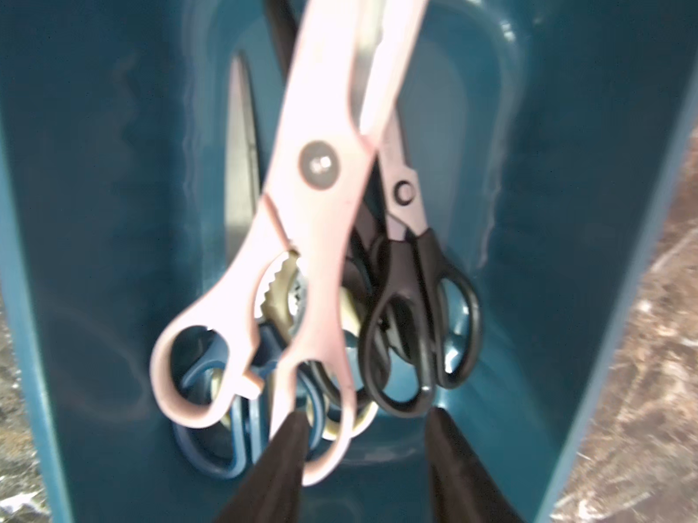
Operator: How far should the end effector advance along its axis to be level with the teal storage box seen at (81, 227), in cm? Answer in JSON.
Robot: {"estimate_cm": 1.2}
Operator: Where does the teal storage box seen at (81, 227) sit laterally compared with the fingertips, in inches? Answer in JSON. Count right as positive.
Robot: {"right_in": -3.0}
